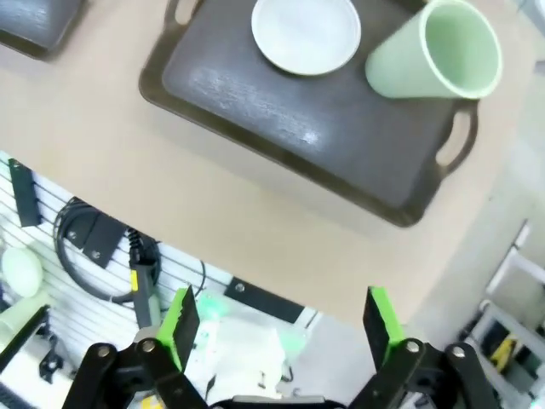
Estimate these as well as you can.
the upright pale green cup located at 435,53 camera distance	27cm
3D dist the upright pale green cup located at 435,53 to the greyish white bowl located at 304,34	14cm
the greyish white bowl located at 304,34 distance to camera	29cm
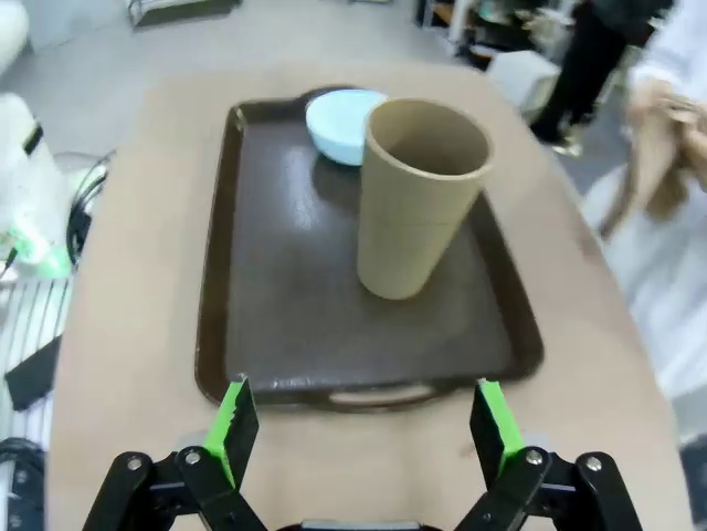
the tray located at 287,287 camera distance	36cm
3D dist the tan cup located at 420,198 to the surface at 578,407	25cm
the tan cup located at 420,198 distance to camera	24cm
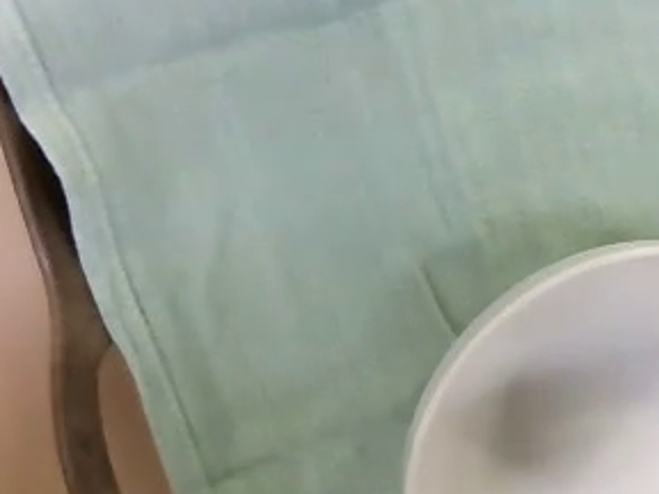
the green mat located at 493,28 camera distance	21cm
3D dist the greyish white bowl located at 632,485 to the green mat located at 493,28	13cm
the surface at 417,60 distance to camera	21cm
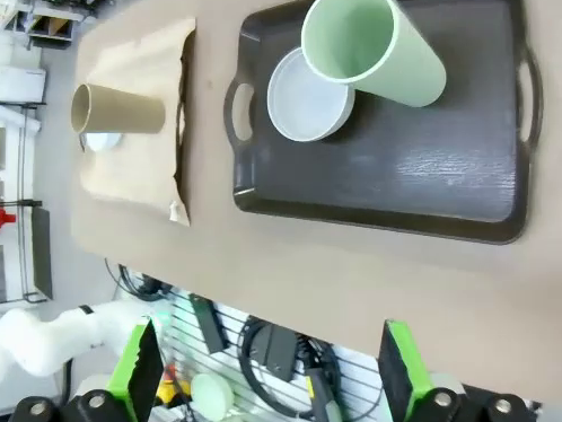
the surface at 448,167 camera distance	41cm
3D dist the tan cup located at 117,111 to the surface at 453,293	57cm
the tan cup located at 117,111 distance to camera	63cm
